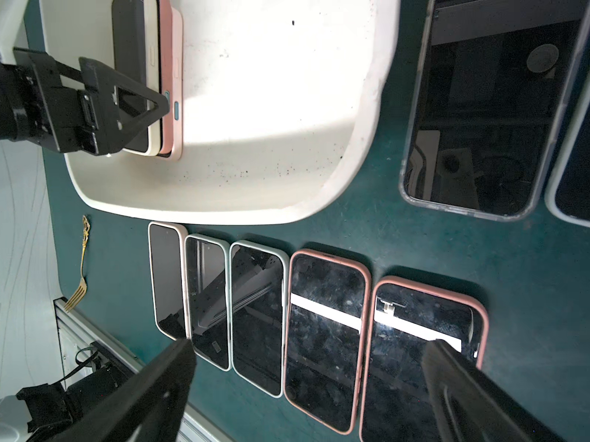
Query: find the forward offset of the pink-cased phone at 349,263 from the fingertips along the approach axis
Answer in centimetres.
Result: 10.5 centimeters forward.
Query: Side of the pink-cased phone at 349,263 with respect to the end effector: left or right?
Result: right
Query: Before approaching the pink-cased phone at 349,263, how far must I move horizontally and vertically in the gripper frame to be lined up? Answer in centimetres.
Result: 3.7 centimeters right, 3.6 centimeters down.
